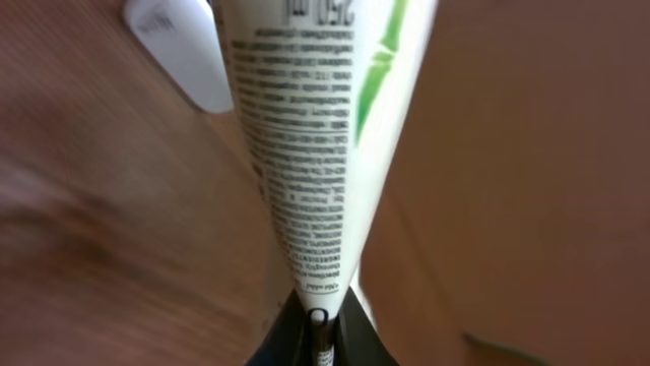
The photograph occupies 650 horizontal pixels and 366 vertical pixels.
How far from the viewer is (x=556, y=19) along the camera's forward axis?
0.820ft

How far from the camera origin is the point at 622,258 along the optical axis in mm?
376

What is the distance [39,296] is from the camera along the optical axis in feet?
0.62

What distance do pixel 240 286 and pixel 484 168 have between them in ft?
0.98

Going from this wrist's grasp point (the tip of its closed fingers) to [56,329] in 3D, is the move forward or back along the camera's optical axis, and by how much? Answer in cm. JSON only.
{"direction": "forward", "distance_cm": 10.2}

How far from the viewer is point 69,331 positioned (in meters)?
0.20

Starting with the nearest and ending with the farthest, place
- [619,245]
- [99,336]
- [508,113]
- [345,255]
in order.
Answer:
1. [345,255]
2. [99,336]
3. [508,113]
4. [619,245]

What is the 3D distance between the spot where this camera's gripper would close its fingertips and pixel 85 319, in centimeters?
19.5

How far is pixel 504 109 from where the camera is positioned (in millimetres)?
322

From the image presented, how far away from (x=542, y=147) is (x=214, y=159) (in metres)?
0.32

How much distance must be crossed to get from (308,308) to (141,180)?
0.658 ft

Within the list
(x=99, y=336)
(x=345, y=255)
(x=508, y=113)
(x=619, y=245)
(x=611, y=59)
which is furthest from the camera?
(x=619, y=245)

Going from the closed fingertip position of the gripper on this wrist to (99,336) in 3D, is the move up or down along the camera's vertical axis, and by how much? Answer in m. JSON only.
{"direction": "down", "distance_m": 0.066}

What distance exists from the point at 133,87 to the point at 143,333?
17.2cm

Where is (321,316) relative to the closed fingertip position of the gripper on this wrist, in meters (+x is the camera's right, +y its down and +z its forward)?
(0.000, -0.004, -0.020)

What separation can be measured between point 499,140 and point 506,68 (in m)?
0.08

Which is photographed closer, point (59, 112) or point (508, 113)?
point (59, 112)

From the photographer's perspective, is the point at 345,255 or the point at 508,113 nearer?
the point at 345,255

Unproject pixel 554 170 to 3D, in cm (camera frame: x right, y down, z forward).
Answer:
(24.3, -1.2, 34.3)

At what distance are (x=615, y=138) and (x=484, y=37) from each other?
0.488 feet

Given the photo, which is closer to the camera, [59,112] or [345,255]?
[345,255]

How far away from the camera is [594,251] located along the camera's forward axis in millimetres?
390

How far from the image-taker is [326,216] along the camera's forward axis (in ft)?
0.21

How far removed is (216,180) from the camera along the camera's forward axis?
26.9 cm

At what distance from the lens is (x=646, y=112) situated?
0.866 ft

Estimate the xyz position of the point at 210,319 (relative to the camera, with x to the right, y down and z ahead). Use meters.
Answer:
(-0.092, 0.114, 0.271)

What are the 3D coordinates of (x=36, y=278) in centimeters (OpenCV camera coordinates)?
(-16.6, 5.6, 18.9)
